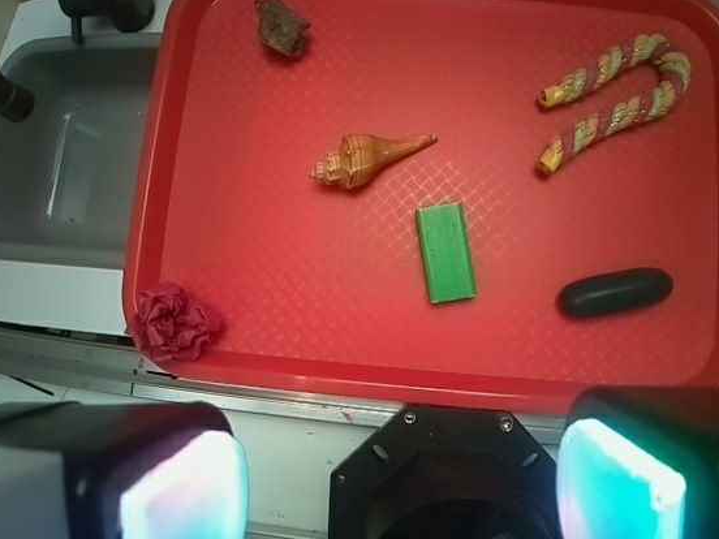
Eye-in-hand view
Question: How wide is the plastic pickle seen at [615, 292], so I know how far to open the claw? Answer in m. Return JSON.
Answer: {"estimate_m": 0.026}

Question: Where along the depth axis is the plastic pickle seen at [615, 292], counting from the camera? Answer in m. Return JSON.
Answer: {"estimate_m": 0.265}

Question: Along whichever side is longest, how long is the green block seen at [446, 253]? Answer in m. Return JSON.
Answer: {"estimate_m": 0.062}

